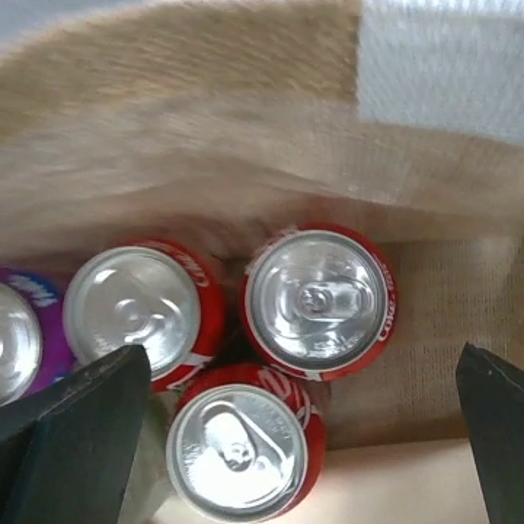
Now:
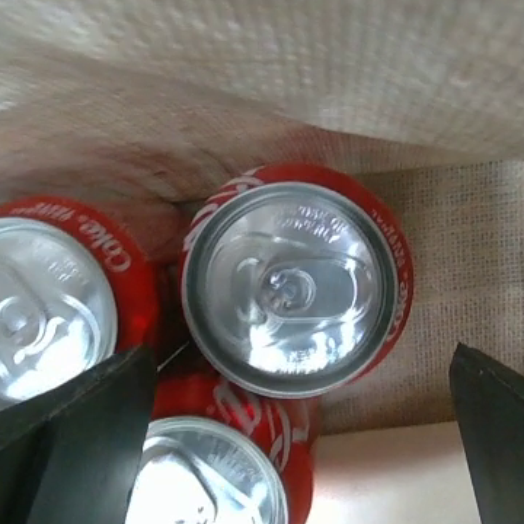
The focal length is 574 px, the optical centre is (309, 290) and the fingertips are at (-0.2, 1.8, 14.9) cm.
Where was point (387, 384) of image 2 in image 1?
[381, 411]
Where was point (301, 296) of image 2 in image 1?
[323, 304]
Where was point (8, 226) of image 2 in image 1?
[131, 252]
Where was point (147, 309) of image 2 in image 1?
[216, 315]
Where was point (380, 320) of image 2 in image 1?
[377, 322]
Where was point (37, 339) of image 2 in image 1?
[142, 328]
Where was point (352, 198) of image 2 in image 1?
[361, 243]
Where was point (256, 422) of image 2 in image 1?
[287, 394]
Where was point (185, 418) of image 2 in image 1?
[239, 386]
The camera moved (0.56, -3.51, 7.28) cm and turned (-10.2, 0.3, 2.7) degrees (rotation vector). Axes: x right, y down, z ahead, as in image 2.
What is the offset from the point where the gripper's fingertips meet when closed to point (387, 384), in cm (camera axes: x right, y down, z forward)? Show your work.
Match in image 1: (381, 411)
Lens distortion: small
Corrected for the turn = (381, 411) rotated by (10.2, -0.3, -2.7) degrees = (380, 304)
Parallax in y = 304 - 384 = -80 px
Pixels from centre = 304 - 290 = 14 px
Depth = (focal length · move down - pixels from centre · move ahead) / parallax = (574 · (-3.51) - 14 · 7.28) / (-80) = (-2014.74 - 101.92) / (-80) = -2116.66 / (-80) = 26.5 cm
Right of the camera = (x - centre x) · depth / focal length = (387 - 309) · 26.5 / 574 = 3.6 cm
Down from the camera = (y - centre y) · depth / focal length = (384 - 290) · 26.5 / 574 = 4.3 cm
Offset = (right, down, depth) - fingertips = (3.6, 4.3, 26.5) - (-0.2, 1.8, 14.9) = (3.8, 2.5, 11.6) cm
Between the fingers? no
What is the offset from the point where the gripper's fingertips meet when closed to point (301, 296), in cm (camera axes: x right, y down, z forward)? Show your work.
Match in image 1: (323, 304)
Lens distortion: small
Corrected for the turn = (323, 304) rotated by (10.2, -0.3, -2.7) degrees = (318, 201)
Parallax in y = 201 - 296 = -95 px
Pixels from centre = 201 - 290 = -89 px
Depth = (focal length · move down - pixels from centre · move ahead) / parallax = (574 · (-3.51) - (-89) · 7.28) / (-95) = (-2014.74 - (-647.92)) / (-95) = -1366.82 / (-95) = 14.4 cm
Right of the camera = (x - centre x) · depth / focal length = (301 - 309) · 14.4 / 574 = -0.2 cm
Down from the camera = (y - centre y) · depth / focal length = (296 - 290) · 14.4 / 574 = 0.2 cm
Offset = (right, down, depth) - fingertips = (-0.2, 0.2, 14.4) - (-0.2, 1.8, 14.9) = (0.0, -1.6, -0.5) cm
Between the fingers? maybe
